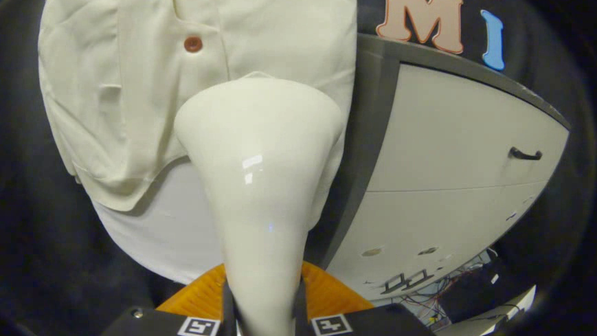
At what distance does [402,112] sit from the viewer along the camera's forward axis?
0.488ft

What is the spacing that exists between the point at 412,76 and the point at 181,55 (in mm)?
172

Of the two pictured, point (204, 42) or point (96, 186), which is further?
point (96, 186)

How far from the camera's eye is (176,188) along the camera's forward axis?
0.664ft

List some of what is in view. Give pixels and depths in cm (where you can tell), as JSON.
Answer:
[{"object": "cabinet", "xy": [456, 174], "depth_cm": 20.1}, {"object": "hanging shirt", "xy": [133, 85], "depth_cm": 13.4}, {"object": "garment steamer", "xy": [260, 188]}]

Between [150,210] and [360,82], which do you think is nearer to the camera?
[360,82]

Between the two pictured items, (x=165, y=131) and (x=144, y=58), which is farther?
(x=165, y=131)

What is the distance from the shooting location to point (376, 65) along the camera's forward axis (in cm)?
12.8

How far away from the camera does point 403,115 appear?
0.151 m

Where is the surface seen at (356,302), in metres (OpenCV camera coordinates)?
(0.030, 0.071, 0.082)

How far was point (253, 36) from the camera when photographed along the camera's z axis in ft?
0.418

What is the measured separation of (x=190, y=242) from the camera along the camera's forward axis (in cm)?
24.9

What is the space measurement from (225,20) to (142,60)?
7.6 cm

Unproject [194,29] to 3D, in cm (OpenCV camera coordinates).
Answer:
(-7.2, -11.8, 11.7)

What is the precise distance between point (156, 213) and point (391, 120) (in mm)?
270

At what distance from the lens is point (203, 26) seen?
0.117 m

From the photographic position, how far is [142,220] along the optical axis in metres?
0.229

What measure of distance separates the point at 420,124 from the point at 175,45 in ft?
0.670
